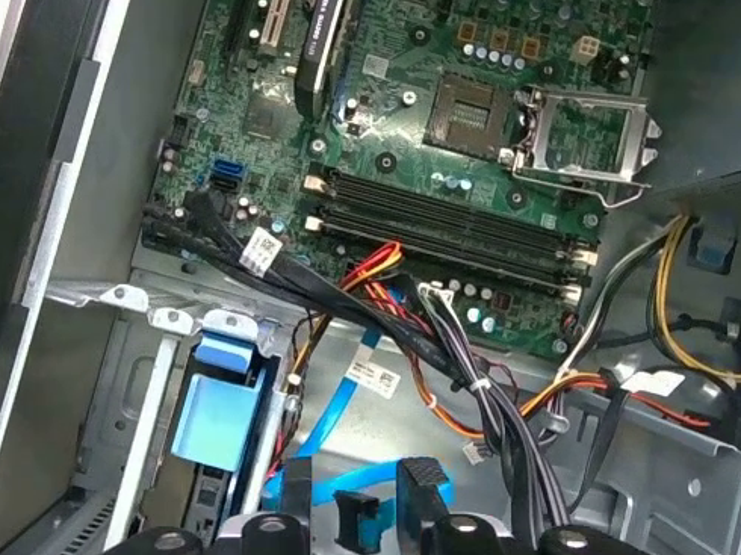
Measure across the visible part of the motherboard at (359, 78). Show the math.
Actual size ~ 24.7 cm
Opposite edges: (199, 30), (640, 163)
Size in pixels = sqrt((640 - 199)**2 + (163 - 30)**2) = 461 px
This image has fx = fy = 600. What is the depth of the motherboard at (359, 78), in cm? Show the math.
Distance from the camera = focal length * actual size / size in pixels = 600 * 24.7 / 461 = 32.1 cm
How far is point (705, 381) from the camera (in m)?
0.325
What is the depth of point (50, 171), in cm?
17.6
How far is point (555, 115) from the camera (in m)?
0.334
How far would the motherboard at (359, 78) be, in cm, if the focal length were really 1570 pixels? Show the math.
Distance from the camera = focal length * actual size / size in pixels = 1570 * 24.7 / 461 = 84.1 cm
